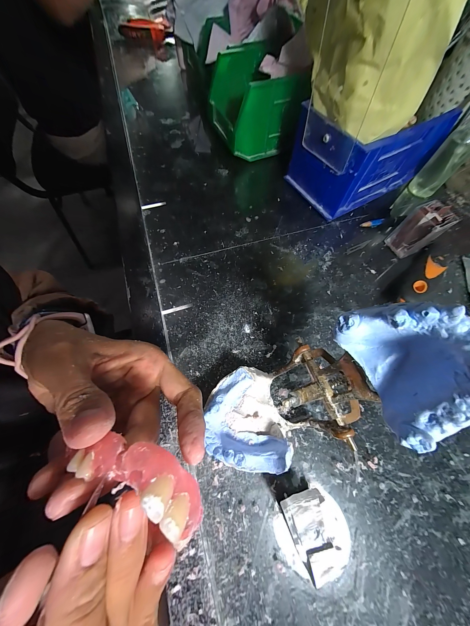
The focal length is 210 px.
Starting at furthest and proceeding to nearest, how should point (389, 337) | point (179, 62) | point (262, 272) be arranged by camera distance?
point (179, 62) → point (262, 272) → point (389, 337)

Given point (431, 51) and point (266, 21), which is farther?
point (266, 21)

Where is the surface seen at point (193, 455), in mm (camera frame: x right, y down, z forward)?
(-19, 64, 94)

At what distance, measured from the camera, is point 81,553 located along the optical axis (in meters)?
0.07

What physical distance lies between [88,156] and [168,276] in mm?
964

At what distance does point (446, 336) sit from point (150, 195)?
1.119 feet

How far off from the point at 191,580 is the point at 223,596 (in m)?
0.02

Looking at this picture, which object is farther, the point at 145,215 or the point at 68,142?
the point at 68,142

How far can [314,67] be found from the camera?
8.53 inches

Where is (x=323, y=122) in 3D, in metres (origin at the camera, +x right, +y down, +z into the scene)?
(0.094, -0.203, 0.222)

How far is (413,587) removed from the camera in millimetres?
148

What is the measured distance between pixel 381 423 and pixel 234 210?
0.958ft

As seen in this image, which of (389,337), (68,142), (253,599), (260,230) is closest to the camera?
(389,337)

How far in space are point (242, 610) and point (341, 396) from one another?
6.28 inches

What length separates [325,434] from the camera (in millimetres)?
183

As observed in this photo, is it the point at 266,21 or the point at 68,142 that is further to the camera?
the point at 68,142

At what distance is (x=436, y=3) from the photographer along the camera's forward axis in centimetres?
13.6

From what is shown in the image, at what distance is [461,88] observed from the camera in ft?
0.93

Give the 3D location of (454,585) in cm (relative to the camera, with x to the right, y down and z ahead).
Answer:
(15.5, 19.3, 14.8)

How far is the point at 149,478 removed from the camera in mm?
72

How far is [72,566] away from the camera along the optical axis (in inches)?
2.49

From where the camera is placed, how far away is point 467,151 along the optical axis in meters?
0.25

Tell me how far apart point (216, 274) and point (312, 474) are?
212 mm
